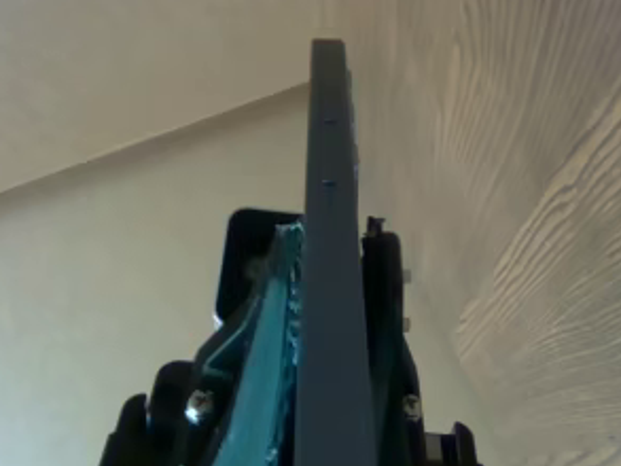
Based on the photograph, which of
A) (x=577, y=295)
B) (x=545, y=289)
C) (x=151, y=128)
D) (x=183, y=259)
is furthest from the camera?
(x=183, y=259)

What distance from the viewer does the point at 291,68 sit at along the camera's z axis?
2.924 feet

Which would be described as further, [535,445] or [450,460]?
[535,445]

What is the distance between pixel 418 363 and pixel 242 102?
40.8 cm

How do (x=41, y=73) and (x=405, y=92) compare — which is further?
(x=41, y=73)

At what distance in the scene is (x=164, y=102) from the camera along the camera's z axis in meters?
0.857

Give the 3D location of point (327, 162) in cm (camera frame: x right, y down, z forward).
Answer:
(0.3, -1.2, 12.2)

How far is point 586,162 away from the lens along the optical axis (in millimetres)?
355

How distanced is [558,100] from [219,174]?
2.251 ft

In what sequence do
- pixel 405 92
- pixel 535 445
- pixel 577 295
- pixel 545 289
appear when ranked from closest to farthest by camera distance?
pixel 577 295
pixel 545 289
pixel 405 92
pixel 535 445

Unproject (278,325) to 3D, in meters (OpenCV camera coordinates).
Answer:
(-0.005, 0.016, 0.118)

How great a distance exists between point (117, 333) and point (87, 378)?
0.069m

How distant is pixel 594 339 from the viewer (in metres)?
0.433

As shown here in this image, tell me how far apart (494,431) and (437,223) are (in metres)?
0.296

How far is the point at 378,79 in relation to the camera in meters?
0.688

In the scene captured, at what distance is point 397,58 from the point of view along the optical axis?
1.962ft

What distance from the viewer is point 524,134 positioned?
0.413m

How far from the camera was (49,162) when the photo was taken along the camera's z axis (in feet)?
2.909

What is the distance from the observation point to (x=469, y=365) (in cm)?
80.9

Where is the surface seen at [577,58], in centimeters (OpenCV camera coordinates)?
(12.8, -8.3, 32.5)

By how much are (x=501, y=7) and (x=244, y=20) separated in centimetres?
44.2

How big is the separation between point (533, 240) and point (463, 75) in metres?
0.123

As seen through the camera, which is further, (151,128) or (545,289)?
(151,128)
